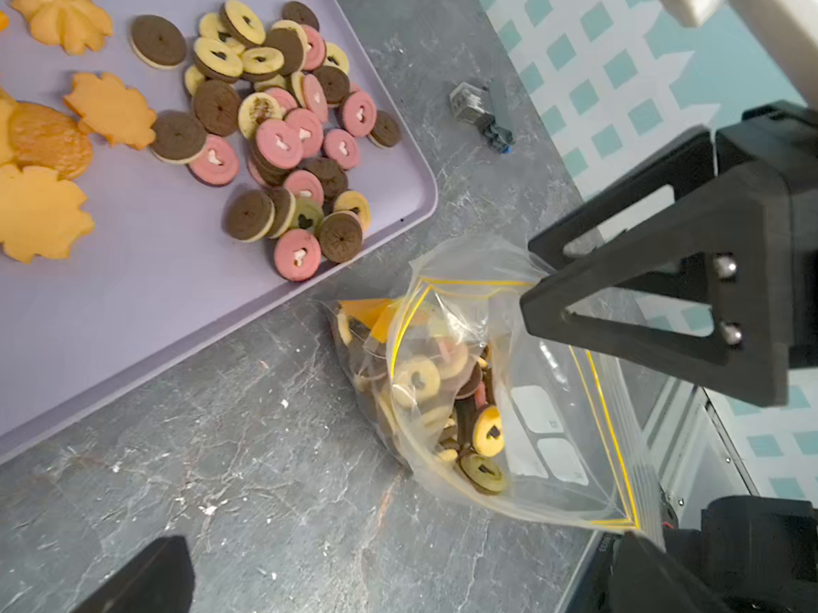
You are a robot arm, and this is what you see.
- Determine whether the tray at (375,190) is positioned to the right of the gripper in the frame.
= Nope
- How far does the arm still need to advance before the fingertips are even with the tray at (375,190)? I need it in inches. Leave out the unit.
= 12
